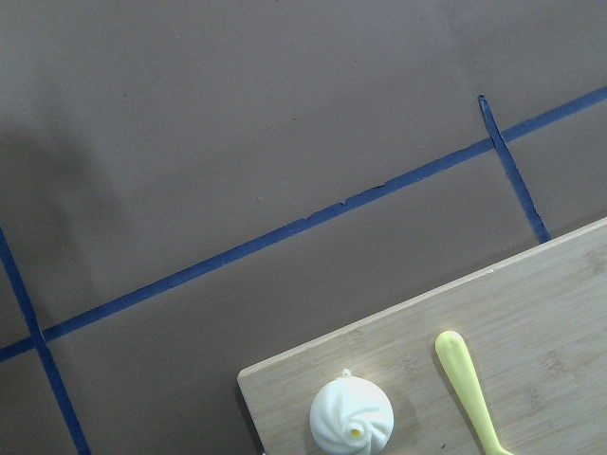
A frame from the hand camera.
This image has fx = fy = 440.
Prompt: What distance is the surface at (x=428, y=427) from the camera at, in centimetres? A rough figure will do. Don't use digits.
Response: Thirty-three centimetres.

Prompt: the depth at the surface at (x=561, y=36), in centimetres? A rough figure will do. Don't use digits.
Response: Thirty-six centimetres.

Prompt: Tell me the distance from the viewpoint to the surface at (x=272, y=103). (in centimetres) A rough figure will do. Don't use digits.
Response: Thirty-six centimetres.

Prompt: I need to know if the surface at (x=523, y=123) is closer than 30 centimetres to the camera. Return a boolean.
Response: False

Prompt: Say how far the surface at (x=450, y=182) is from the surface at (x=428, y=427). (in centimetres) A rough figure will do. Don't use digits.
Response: Nineteen centimetres.

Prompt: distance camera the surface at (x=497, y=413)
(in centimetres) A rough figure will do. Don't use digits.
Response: Thirty-three centimetres.

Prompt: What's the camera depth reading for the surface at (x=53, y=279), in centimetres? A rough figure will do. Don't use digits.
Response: Thirty-six centimetres.

